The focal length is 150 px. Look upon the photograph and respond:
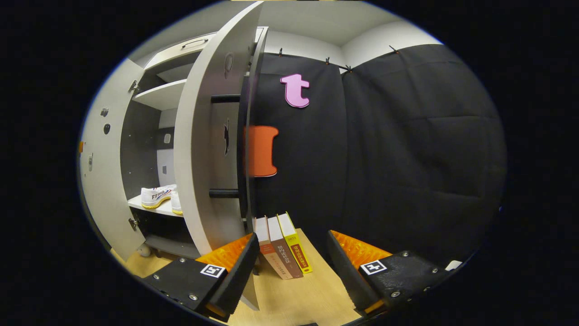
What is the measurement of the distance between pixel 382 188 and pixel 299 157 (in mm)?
504

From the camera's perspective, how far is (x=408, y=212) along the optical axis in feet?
1.600

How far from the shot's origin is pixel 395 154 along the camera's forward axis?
1.967 ft

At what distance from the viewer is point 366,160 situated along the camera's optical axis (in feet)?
2.529

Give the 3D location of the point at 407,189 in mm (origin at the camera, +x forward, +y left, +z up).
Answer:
(520, -571, -124)

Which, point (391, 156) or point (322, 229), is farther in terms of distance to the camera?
point (322, 229)

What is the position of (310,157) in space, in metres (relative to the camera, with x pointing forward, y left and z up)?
(0.791, -0.113, 0.059)

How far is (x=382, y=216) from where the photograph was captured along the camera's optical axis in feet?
2.025

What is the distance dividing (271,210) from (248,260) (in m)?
0.664

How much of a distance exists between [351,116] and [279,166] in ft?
2.084

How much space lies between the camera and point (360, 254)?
8.7 cm

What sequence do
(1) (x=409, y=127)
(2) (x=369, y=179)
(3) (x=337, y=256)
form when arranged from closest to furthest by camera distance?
(3) (x=337, y=256), (1) (x=409, y=127), (2) (x=369, y=179)

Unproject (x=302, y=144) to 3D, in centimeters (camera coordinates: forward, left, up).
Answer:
(77.7, -6.9, 13.7)

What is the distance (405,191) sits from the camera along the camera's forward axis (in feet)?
1.730

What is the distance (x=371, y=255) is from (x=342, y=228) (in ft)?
3.007

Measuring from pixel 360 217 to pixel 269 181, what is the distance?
595mm

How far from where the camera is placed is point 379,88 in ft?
2.118

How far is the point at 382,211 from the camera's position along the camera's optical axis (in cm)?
62.4

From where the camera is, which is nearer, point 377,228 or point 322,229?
point 377,228

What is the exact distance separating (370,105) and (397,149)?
374 mm

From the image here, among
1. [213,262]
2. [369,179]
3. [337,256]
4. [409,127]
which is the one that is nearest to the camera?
[213,262]

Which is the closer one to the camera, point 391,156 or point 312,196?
point 391,156

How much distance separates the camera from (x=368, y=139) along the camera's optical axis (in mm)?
756
